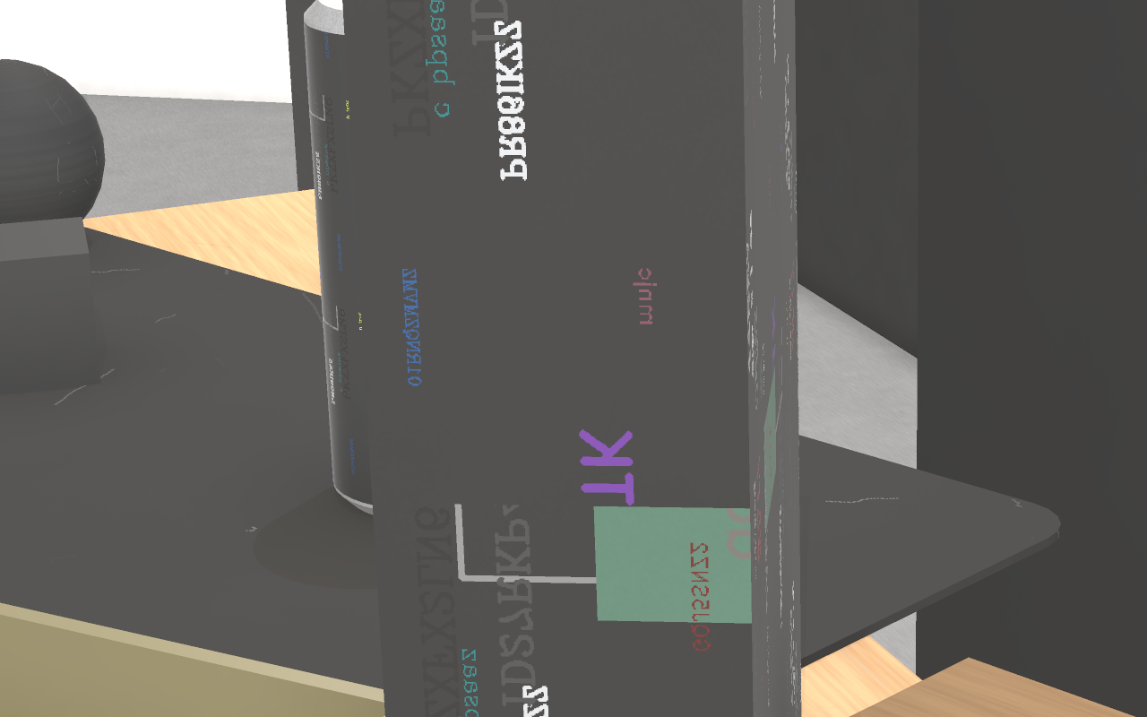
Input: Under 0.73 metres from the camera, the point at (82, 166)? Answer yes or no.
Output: no
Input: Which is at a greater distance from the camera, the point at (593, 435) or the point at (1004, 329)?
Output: the point at (1004, 329)
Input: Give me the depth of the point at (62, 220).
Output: 0.892 metres
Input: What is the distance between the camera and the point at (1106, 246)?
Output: 1.050 metres
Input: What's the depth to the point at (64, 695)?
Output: 0.584 metres
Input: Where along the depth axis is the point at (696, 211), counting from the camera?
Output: 0.431 metres
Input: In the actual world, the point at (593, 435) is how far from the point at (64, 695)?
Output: 0.183 metres
